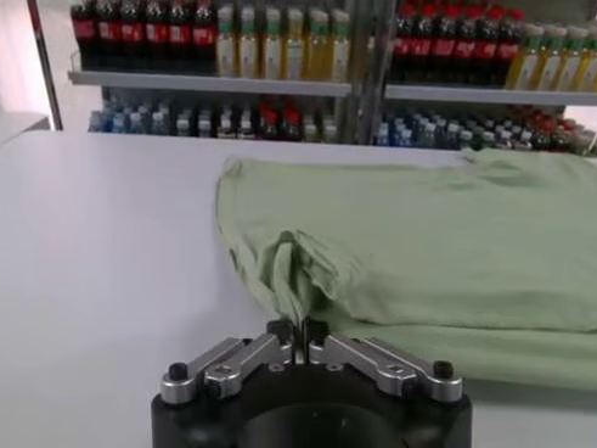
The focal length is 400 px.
### What's the camera's distance to the cloth at 431,244?
36.6 centimetres

### Which one is closer up, the spot at 579,218 or the spot at 204,63?
the spot at 579,218

### Note to self: check how much farther the spot at 225,72 is from the camera than the spot at 387,199.
82.8 centimetres

